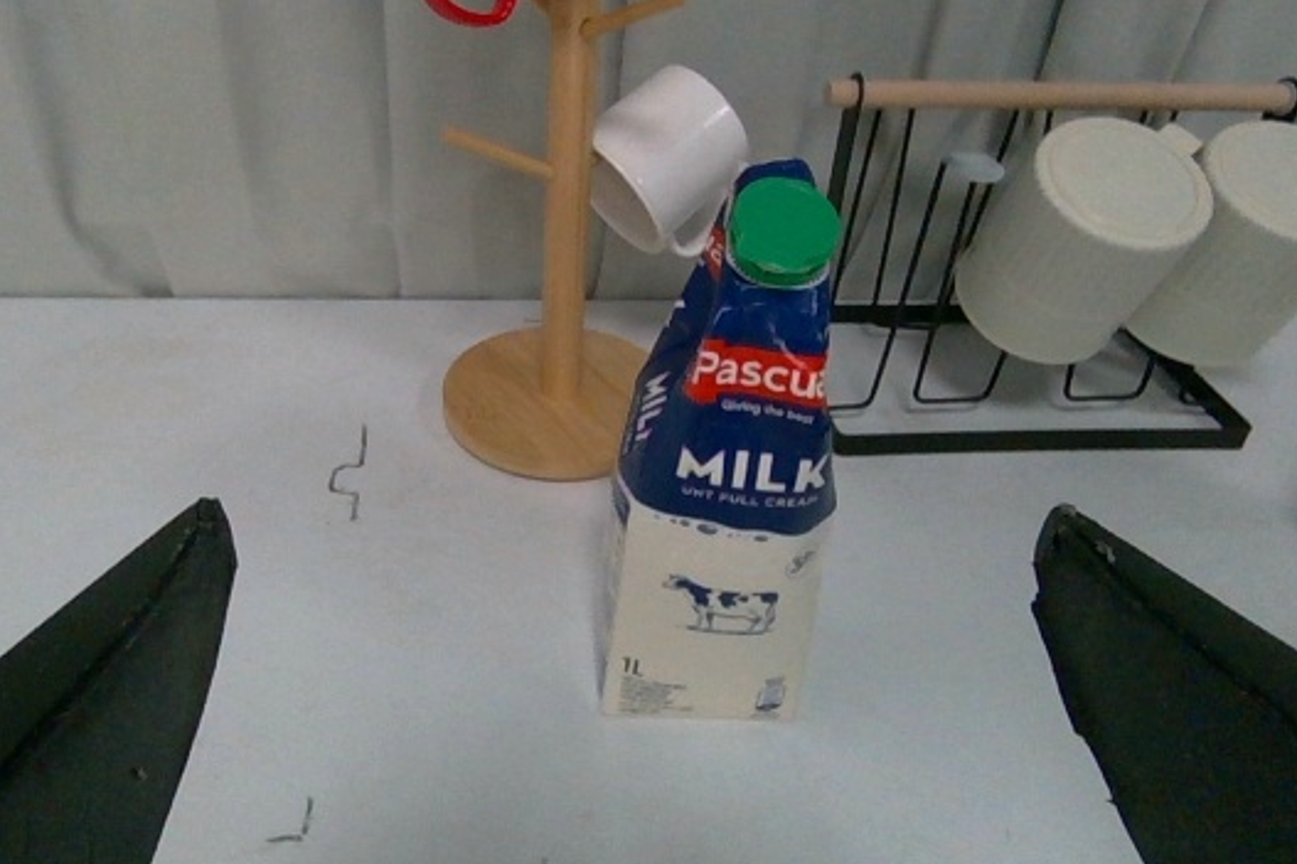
What would you say the width of the milk is in millimetres? Number only.

69

